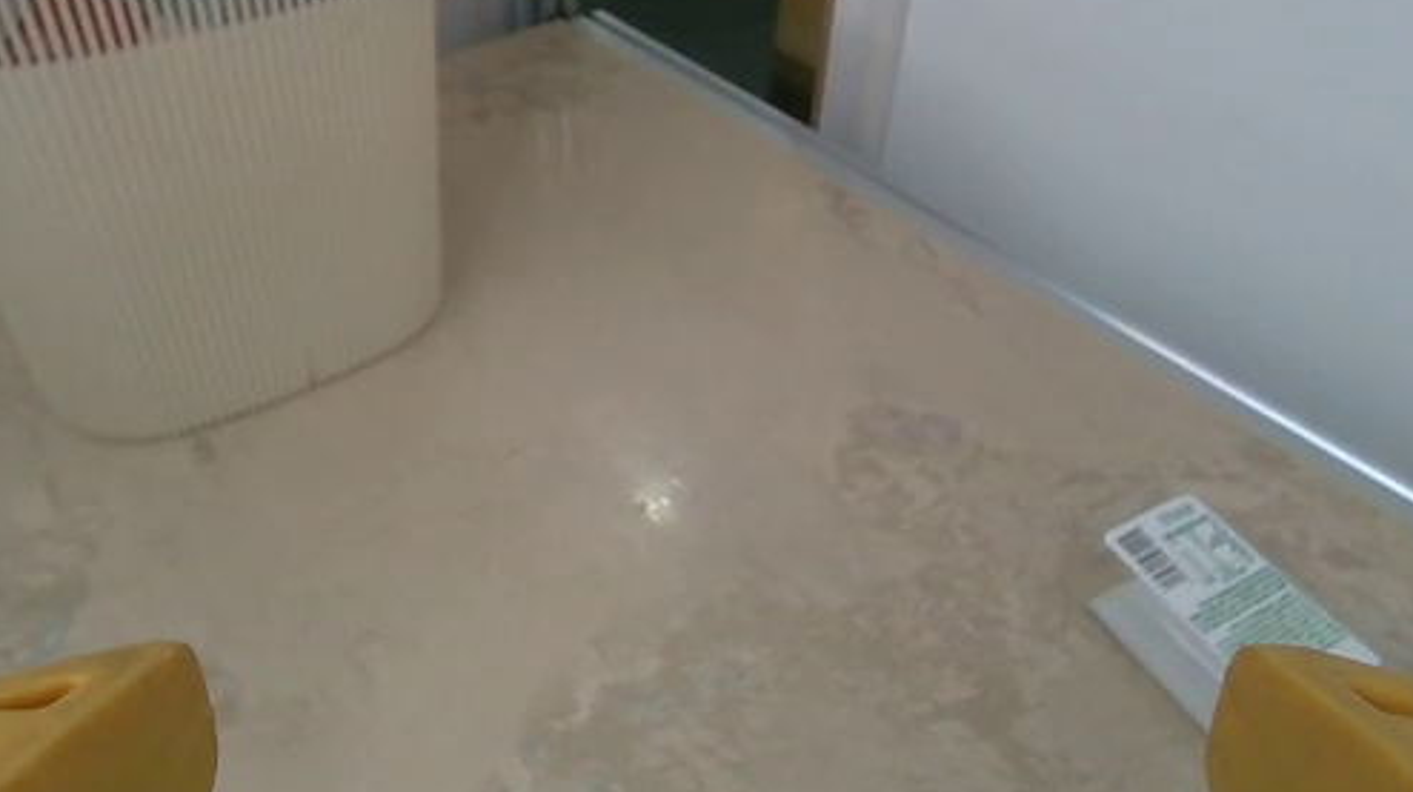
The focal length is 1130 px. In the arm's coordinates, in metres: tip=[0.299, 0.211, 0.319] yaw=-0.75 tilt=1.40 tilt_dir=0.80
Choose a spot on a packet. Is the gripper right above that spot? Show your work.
Packet: at (1242, 601)
Where the gripper would land: below the image
Error right in the image ≈ 0.222 m
Error up in the image ≈ 0.221 m
Image right, in the arm's axes = (cos(yaw), sin(yaw)) = (cos(-0.75), sin(-0.75)) = (0.732, -0.682)
Image up, in the arm's axes = (-sin(yaw), cos(yaw)) = (0.682, 0.732)
Move = error right · image right + error up · image up = 0.222 · (0.732, -0.682) + 0.221 · (0.682, 0.732) = (0.313, 0.010) m
Target = tip + move = (0.299, 0.211) + (0.313, 0.010) = (0.612, 0.221) m
Length of the move = √(0.313² + 0.010²) = 0.313 m
Lined up (within 0.02 m)? 0.313 ≥ 0.02, so no
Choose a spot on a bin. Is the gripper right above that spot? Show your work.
Bin: at (138, 187)
Where the gripper would land: below the image
Error right in the image ≈ -0.212 m
Error up in the image ≈ 0.315 m
Image right, in the arm's axes = (cos(yaw), sin(yaw)) = (cos(-0.75), sin(-0.75)) = (0.732, -0.682)
Image up, in the arm's axes = (-sin(yaw), cos(yaw)) = (0.682, 0.732)
Move = error right · image right + error up · image up = -0.212 · (0.732, -0.682) + 0.315 · (0.682, 0.732) = (0.060, 0.375) m
Target = tip + move = (0.299, 0.211) + (0.060, 0.375) = (0.359, 0.586) m
Length of the move = √(0.060² + 0.375²) = 0.380 m
Lined up (within 0.02 m)? 0.380 ≥ 0.02, so no
